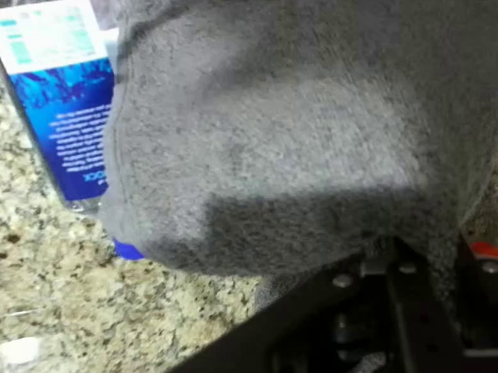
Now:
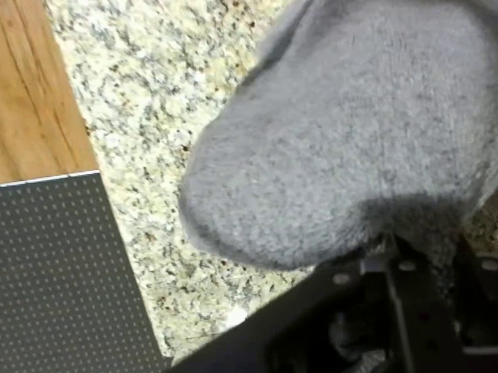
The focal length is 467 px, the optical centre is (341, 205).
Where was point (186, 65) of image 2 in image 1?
out of view
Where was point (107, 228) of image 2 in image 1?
out of view
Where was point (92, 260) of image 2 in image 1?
out of view
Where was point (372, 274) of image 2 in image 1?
on the gripper
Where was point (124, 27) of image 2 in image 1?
out of view
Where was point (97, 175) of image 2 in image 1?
out of view
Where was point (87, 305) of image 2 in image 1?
out of view
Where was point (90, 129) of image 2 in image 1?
out of view
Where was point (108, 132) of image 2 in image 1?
out of view
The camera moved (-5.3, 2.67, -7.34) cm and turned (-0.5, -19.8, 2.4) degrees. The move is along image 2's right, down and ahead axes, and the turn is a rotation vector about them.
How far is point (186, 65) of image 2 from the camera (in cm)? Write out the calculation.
In image 1: out of view, so can't triangulate
Estimated depth ≈ 39.8 cm
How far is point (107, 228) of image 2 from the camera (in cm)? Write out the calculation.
In image 1: out of view, so can't triangulate
Estimated depth ≈ 133.6 cm
